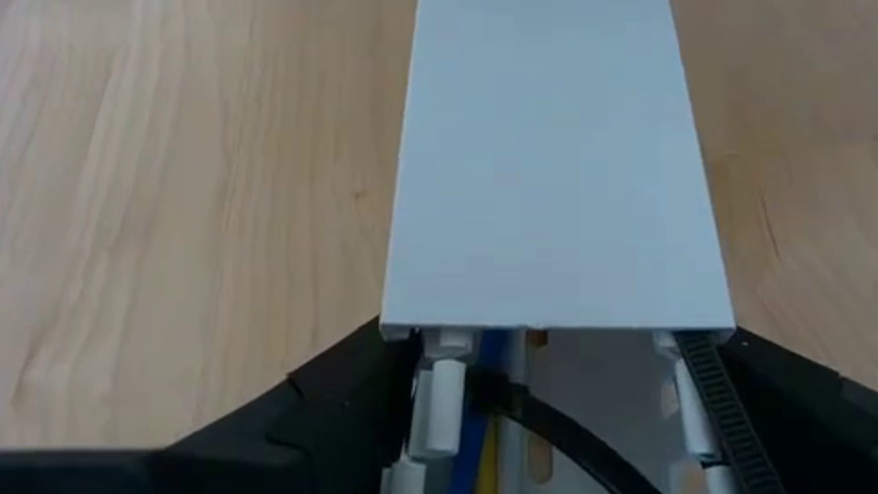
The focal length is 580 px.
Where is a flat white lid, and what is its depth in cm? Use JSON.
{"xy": [546, 133], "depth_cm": 10.0}
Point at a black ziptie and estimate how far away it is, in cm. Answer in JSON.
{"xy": [593, 449], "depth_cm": 10.4}
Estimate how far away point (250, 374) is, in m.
0.132
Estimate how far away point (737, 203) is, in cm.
14.8
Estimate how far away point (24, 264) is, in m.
0.150
